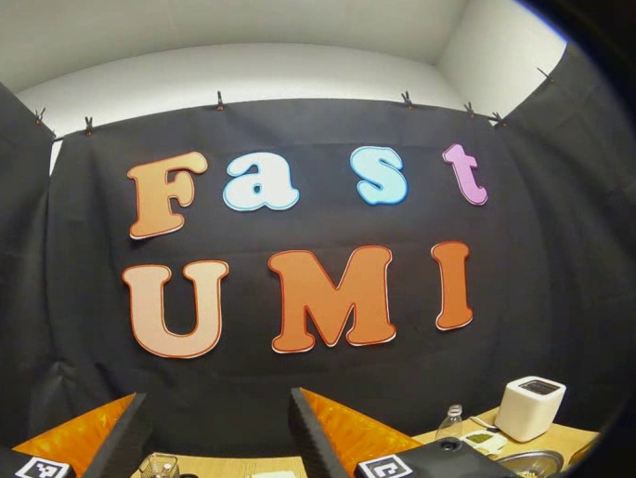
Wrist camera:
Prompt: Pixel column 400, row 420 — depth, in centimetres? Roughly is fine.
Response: 75 centimetres

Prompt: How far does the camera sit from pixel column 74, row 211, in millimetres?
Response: 831 millimetres

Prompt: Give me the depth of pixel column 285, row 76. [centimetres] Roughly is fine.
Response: 219 centimetres

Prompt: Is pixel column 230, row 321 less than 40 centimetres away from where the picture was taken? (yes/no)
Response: No

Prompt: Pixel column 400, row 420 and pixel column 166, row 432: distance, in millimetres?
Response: 731 millimetres

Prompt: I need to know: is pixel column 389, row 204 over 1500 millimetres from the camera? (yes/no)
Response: No

